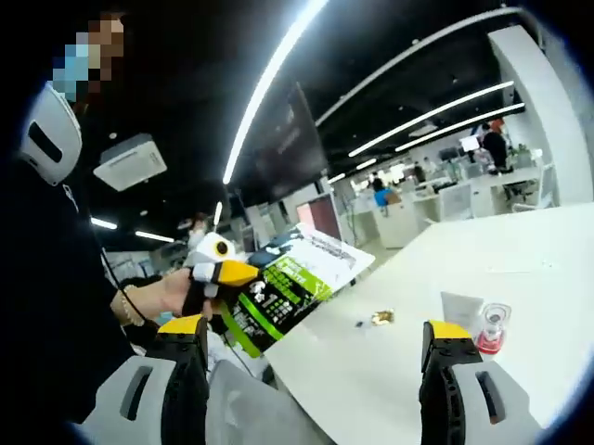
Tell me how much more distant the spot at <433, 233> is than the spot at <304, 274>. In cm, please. 75 cm
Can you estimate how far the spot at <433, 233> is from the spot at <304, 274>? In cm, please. 102 cm
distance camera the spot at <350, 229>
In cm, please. 388 cm
